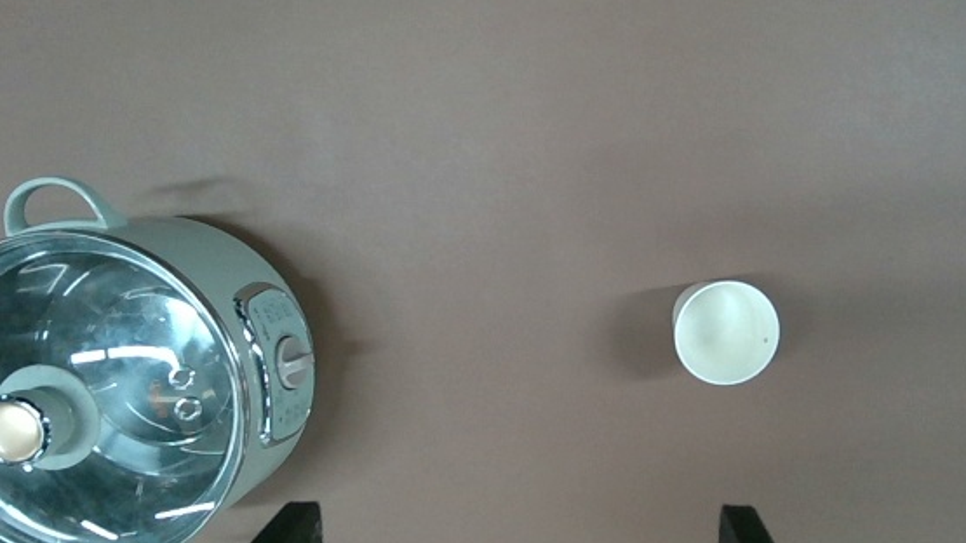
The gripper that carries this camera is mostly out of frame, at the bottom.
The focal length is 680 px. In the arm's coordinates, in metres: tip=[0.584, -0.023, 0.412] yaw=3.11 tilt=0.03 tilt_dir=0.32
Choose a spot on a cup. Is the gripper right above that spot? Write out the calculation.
Cup: at (724, 321)
Going straight down, the gripper lands at: (565, 310)
Gap right in the image: about 0.119 m
Gap up in the image: about 0.002 m
Image right, in the arm's axes = (cos(yaw), sin(yaw)) = (cos(3.11), sin(3.11)) = (-1.000, 0.032)
Image up, in the arm's axes = (-sin(yaw), cos(yaw)) = (-0.032, -1.000)
Move = gap right * image right + gap up * image up = 0.119 * (-1.000, 0.032) + 0.002 * (-0.032, -1.000) = (-0.119, 0.002) m
New position = tip + move = (0.584, -0.023) + (-0.119, 0.002) = (0.465, -0.021) m
Distance to move = sqrt((-0.119)^2 + 0.002^2) = 0.119 m
Lined up (within 0.02 m)? 0.119 >= 0.02, so no
